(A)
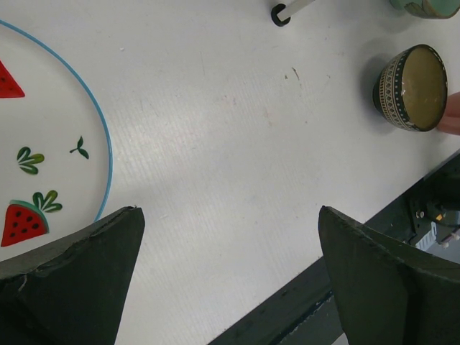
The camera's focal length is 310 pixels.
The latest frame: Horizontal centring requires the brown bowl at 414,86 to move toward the left.
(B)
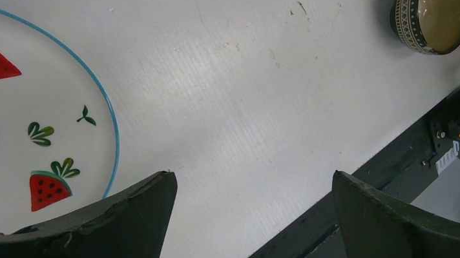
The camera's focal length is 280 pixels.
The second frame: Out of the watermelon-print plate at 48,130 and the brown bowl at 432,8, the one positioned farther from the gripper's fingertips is the brown bowl.
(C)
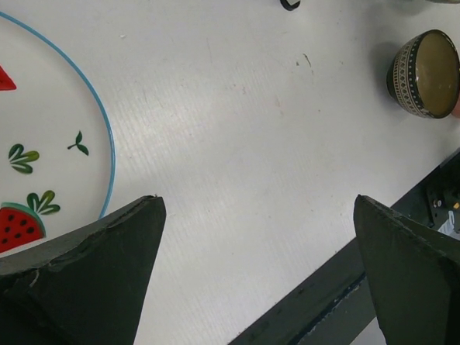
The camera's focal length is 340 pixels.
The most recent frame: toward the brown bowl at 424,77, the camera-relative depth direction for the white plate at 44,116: farther
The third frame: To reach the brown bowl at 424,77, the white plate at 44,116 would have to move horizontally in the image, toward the right.
